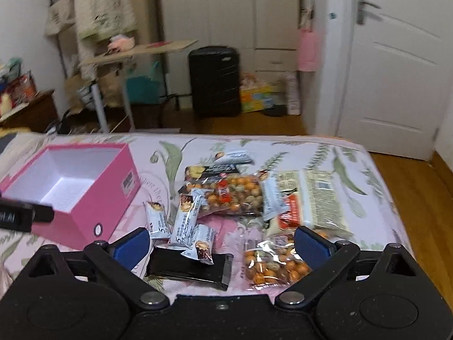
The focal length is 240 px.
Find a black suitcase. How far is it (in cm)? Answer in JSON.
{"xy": [215, 71], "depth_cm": 157.3}
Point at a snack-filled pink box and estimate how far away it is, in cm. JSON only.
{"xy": [78, 183], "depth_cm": 54.5}
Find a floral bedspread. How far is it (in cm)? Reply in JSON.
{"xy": [162, 158], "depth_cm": 60.4}
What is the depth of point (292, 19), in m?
1.47
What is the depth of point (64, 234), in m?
0.35
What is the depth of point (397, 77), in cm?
102.0
